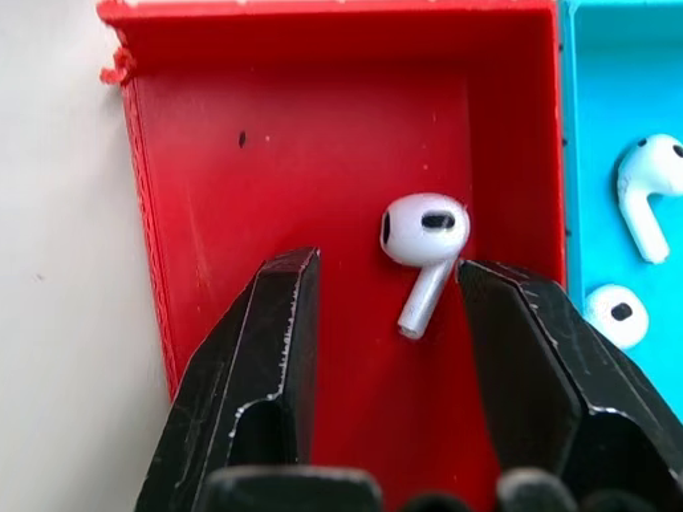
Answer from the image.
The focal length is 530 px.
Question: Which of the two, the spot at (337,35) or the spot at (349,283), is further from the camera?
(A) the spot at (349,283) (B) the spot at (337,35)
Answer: (A) the spot at (349,283)

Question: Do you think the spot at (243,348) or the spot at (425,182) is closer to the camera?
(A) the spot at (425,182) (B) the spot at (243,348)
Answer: (B) the spot at (243,348)

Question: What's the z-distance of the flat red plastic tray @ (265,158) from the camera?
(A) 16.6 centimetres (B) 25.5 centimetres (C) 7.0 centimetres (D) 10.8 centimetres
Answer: (D) 10.8 centimetres

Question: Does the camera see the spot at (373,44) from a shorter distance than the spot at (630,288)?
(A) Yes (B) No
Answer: (A) Yes

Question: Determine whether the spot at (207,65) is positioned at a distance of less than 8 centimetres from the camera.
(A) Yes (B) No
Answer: (B) No

